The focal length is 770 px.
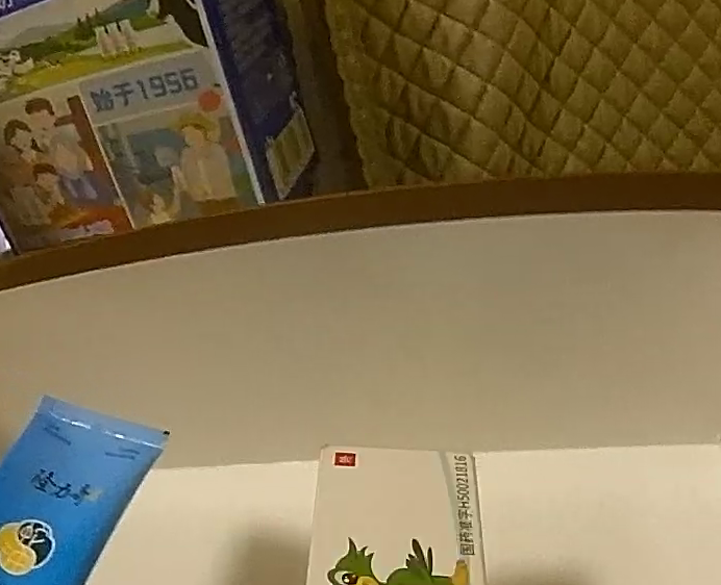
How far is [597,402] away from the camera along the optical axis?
0.275 meters

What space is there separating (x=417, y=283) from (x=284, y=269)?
4.4cm

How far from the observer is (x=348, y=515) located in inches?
6.09

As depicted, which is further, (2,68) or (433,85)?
(433,85)

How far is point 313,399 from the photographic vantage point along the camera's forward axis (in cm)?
29.7

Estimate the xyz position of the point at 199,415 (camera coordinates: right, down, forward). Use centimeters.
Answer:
(-6.6, 4.9, 31.2)

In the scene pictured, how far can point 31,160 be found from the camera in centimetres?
51.0

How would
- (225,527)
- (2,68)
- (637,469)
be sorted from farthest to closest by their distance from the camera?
1. (2,68)
2. (225,527)
3. (637,469)

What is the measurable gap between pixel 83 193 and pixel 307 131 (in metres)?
0.161

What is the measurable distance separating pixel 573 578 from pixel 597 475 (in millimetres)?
47

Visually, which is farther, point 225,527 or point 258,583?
point 225,527

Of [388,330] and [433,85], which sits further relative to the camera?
[433,85]

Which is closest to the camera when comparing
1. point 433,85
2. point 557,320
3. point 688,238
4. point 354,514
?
point 354,514

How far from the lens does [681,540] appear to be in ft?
0.811

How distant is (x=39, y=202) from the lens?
53.0cm

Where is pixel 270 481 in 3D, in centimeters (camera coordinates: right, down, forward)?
(-3.8, 7.8, 31.6)

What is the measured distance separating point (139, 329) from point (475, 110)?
387 millimetres

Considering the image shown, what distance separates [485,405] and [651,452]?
0.069 meters

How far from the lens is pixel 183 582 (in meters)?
0.282

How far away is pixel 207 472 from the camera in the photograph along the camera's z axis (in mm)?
328

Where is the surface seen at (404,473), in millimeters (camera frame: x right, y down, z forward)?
(10, 39, 166)

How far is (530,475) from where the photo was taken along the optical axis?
28.6 centimetres

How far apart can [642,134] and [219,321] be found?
20.14 inches
